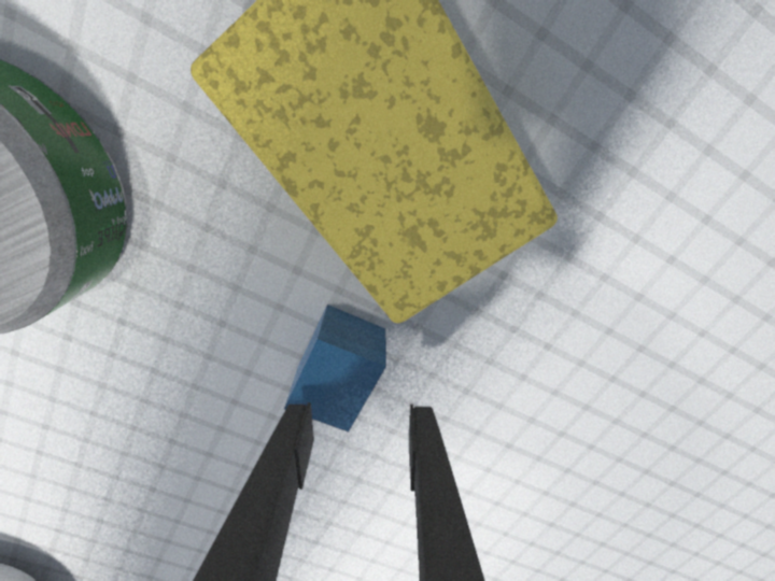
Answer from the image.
**Question:** Is the tool tip left of point (205, 249)?
**Answer:** no

**Question:** Before approaching the sponge @ (379, 140), how far must I move horizontally and vertically to be lined up? Give it in metres. Use a full sentence.
**Answer:** For a straight-on approach to the sponge @ (379, 140), shift the end effector 0.01m to the right and 0.09m up.

**Question:** fingertips to point (552, 436), full move in tool frame pls
Give it in metres. Use a full sentence.
**Answer:** The arm brings its fingertips to point (552, 436) by translating the gripper 0.09m to the right, 0.04m down and 0.04m forward.

**Question:** Looking at this wrist-camera photo, should the end effector go up or down to be pointed right at the block @ (339, 368)? Use a full sentence.
**Answer:** For pointing at the block @ (339, 368), the required shift in the wrist image is up.

